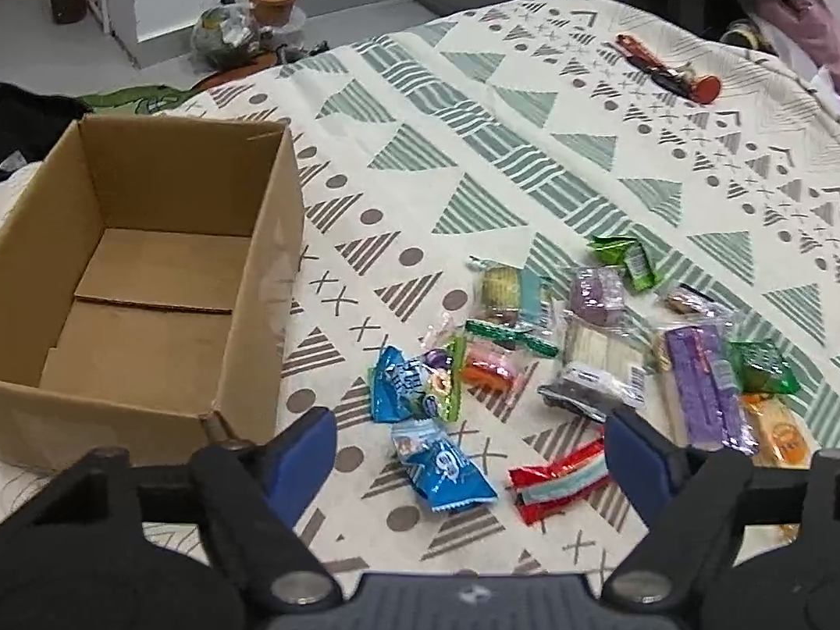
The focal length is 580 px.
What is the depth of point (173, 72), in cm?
126.8
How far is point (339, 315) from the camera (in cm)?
37.4
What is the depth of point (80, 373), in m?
0.297
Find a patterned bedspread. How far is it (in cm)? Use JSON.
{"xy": [499, 132], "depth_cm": 54.2}
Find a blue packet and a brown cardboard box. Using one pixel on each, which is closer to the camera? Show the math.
Blue packet: at (442, 474), depth: about 27.5 cm
Brown cardboard box: at (126, 304), depth: about 33.6 cm
Compare the depths: 27.5 < 33.6
Closer: blue packet
